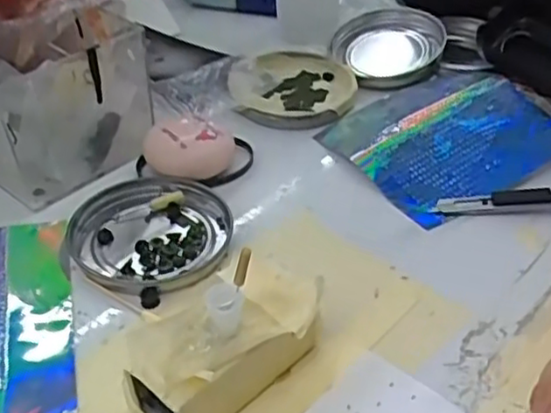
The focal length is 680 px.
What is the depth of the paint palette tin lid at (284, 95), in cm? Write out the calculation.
Edge pixels: (227, 88), (358, 88)
Real span ≈ 8.5 cm
Span in pixels = 358 - 227 = 131 px
Distance from the camera = focal length · real span / span in pixels = 680 · 8.5 / 131 = 44.1 cm
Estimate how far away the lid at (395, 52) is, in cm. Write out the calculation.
Edge pixels: (329, 46), (445, 46)
Real span ≈ 7.9 cm
Span in pixels = 445 - 329 = 116 px
Distance from the camera = focal length · real span / span in pixels = 680 · 7.9 / 116 = 46.3 cm
